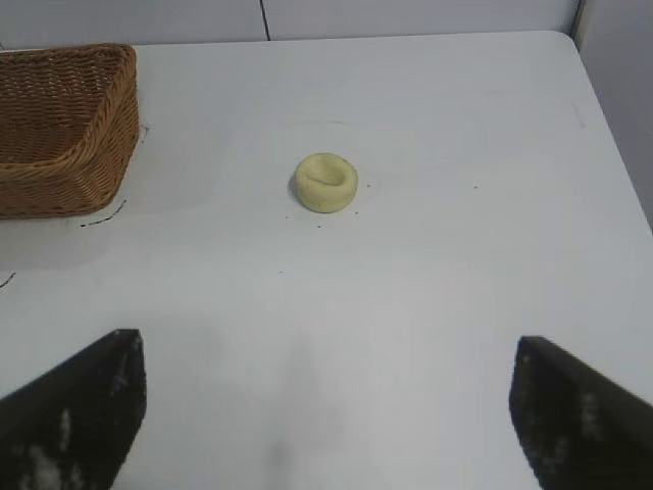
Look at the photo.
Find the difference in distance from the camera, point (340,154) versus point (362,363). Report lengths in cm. My estimate is 16.4 cm.
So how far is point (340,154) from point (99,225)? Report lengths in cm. Best guess: 24.4 cm.
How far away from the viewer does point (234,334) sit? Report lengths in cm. About 40.4 cm from the camera.
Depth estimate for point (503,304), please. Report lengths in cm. The camera is 41.0 cm from point (503,304).
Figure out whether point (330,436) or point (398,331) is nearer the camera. Point (330,436) is the nearer one.
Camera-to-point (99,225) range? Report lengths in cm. About 49.3 cm.
